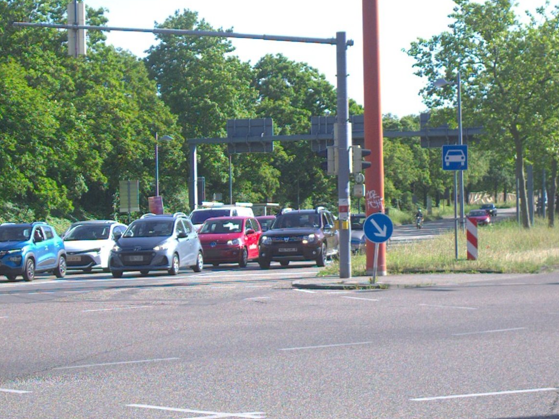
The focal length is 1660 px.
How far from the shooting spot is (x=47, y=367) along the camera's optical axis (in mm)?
15585

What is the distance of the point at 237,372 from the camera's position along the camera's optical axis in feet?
49.9

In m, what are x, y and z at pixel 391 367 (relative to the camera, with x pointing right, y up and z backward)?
(1.05, -1.48, -15.65)

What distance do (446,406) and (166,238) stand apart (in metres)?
29.2

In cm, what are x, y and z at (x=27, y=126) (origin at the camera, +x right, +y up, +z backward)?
(-1041, 344, -6847)

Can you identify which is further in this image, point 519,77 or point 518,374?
point 519,77

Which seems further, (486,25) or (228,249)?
(486,25)

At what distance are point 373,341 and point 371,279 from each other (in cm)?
1339

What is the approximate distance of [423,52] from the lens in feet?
240

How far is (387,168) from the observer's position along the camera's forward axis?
37.6 metres

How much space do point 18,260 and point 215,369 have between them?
1022 inches

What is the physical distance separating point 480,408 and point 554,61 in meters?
58.6

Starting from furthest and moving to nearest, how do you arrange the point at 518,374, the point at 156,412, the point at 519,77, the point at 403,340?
the point at 519,77 → the point at 403,340 → the point at 518,374 → the point at 156,412

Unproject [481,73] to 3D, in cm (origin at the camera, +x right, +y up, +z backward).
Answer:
(895, 600, -7415)

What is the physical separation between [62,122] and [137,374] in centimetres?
5508

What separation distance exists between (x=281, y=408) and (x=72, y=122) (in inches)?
2330

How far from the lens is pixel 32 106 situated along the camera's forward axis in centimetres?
6943

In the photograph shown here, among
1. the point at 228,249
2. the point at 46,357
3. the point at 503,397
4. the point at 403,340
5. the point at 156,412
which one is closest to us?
the point at 156,412

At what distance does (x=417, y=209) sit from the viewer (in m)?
33.0

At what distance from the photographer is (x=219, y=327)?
20.9 meters

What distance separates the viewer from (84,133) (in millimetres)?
73020

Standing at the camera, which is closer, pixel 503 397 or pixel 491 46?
pixel 503 397

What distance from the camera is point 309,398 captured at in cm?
1308
